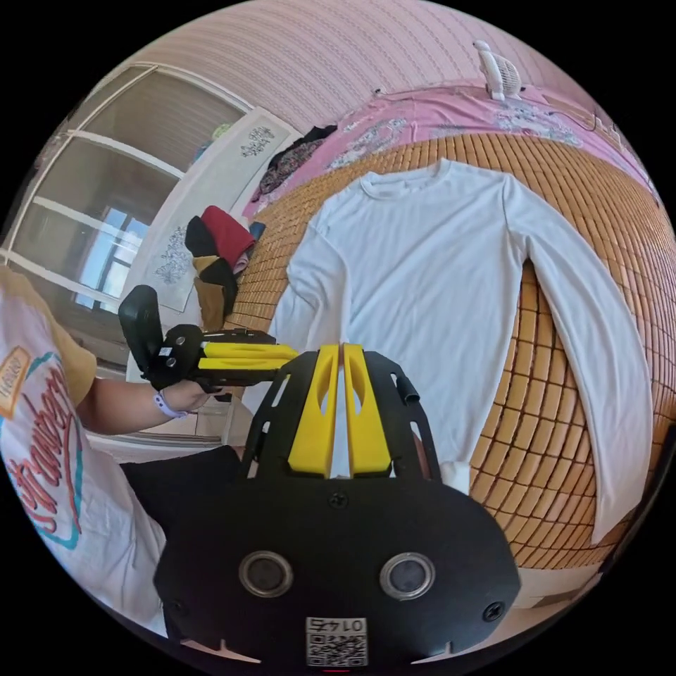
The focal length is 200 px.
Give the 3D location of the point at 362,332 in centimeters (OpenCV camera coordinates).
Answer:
(3.4, -1.9, 29.0)

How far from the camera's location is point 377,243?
12.42 inches

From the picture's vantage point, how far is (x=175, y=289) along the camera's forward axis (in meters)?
0.848

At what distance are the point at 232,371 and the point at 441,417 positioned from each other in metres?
0.219

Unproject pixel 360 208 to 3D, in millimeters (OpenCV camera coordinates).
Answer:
(46, -295, 366)

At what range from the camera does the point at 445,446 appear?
0.607 feet

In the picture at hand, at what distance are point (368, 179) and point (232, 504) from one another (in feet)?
1.762

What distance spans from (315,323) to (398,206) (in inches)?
10.59

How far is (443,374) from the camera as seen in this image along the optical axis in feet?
0.681

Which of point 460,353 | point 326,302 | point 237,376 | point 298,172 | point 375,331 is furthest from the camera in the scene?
point 298,172

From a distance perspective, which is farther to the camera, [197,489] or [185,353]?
[197,489]

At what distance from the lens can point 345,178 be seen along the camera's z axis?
1.465 feet

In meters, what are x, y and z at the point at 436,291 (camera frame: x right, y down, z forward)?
(0.127, -0.069, 0.234)

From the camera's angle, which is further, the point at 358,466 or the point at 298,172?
the point at 298,172

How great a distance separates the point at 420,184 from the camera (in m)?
0.283

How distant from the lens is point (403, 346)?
0.808ft

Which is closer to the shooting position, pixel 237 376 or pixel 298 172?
pixel 237 376

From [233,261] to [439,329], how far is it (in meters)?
0.680

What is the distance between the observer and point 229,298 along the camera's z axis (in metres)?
0.607

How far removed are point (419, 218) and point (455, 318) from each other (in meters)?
0.189

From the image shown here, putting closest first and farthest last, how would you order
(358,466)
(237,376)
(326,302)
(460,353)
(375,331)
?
1. (358,466)
2. (237,376)
3. (460,353)
4. (375,331)
5. (326,302)

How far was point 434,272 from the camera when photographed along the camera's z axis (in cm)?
24.1

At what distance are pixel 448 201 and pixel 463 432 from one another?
0.339 meters
